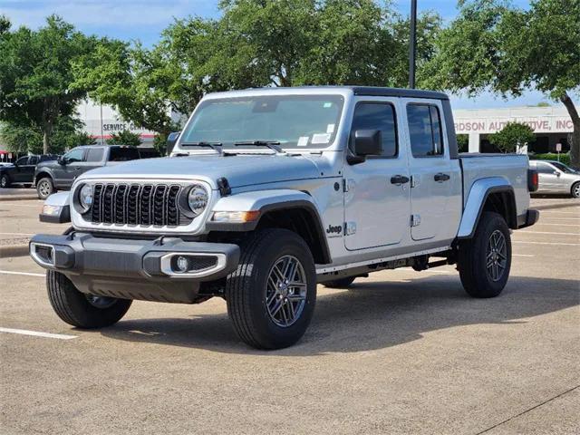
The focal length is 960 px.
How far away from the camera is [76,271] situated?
7094 mm

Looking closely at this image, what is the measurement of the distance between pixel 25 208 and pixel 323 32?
1995 cm

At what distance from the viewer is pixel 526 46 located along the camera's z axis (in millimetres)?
38438

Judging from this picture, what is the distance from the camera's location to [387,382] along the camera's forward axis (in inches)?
243

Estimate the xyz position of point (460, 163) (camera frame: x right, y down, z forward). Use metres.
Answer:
(1.73, -0.55, 9.73)

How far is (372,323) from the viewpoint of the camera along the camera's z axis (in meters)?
8.41

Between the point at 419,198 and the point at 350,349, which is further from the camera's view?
the point at 419,198

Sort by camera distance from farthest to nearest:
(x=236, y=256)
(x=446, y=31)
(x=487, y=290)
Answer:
(x=446, y=31) → (x=487, y=290) → (x=236, y=256)

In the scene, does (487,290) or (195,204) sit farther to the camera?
(487,290)

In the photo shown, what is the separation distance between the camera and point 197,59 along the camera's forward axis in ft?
160

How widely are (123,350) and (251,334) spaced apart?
1.02m

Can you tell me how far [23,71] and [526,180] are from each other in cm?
5402

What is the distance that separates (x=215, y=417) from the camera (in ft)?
17.5

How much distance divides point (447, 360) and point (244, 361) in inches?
57.0

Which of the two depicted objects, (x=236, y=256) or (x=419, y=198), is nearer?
(x=236, y=256)

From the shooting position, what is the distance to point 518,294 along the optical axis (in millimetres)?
10352

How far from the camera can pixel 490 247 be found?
33.0 ft

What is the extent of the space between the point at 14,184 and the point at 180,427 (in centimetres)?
4240

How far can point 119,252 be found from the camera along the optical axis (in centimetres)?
683

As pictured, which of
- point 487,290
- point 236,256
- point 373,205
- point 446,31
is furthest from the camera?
point 446,31

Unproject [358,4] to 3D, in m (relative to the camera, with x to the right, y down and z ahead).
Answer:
(3.17, -9.86, 44.59)

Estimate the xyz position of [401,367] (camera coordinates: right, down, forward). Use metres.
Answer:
(0.76, 1.03, 6.61)

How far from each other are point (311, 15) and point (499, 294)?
3506cm
